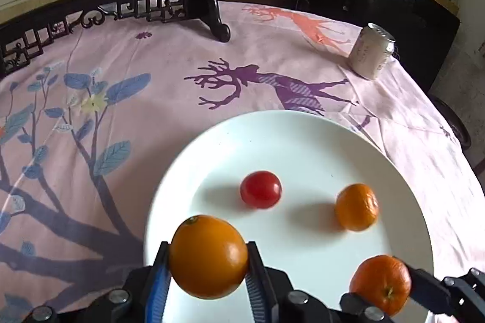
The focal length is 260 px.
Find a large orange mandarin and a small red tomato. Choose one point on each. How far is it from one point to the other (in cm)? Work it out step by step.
Large orange mandarin: pixel (207, 252), depth ≈ 9.9 cm
Small red tomato: pixel (261, 187), depth ≈ 18.9 cm
Difference in the image plane ≈ 4.7 cm
Depth difference = 18.9 - 9.9 = 9.0 cm
Distance = sqrt(difference in the image plane^2 + depth difference^2) = sqrt(4.7^2 + 9.0^2) = 10.2 cm
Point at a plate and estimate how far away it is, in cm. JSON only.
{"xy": [316, 156], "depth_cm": 23.8}
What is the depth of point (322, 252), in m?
0.19
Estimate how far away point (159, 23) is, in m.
0.38
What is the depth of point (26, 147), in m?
0.23
